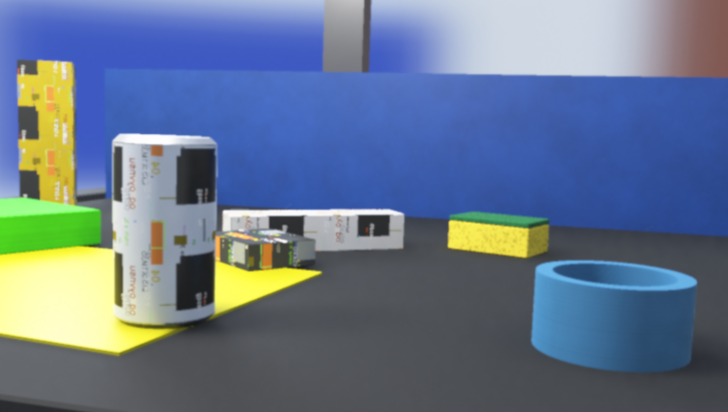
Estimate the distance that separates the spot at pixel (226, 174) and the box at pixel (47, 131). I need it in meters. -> 0.303
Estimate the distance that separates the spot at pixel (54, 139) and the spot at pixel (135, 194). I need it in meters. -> 0.663
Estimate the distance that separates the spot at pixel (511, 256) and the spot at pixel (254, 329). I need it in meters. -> 0.403
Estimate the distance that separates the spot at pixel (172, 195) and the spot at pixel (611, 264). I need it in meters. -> 0.293
